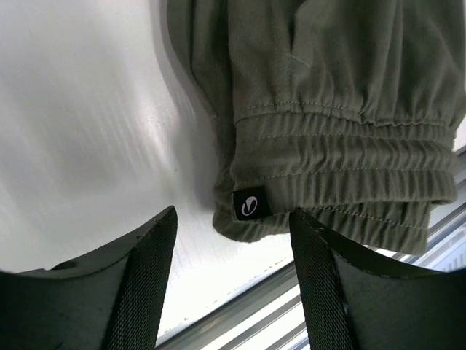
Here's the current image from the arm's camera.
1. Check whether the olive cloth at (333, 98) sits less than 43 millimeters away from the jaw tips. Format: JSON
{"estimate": false}
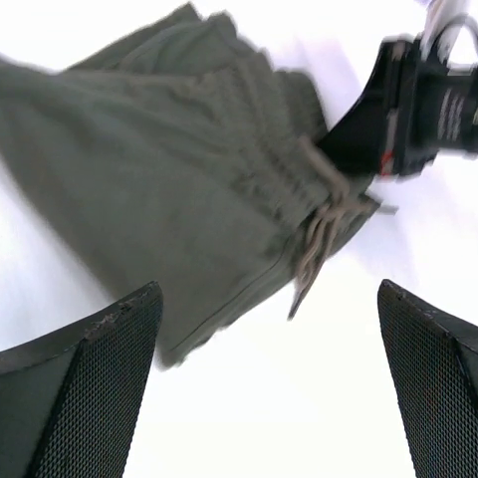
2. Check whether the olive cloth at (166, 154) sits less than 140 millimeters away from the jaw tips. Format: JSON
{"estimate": false}
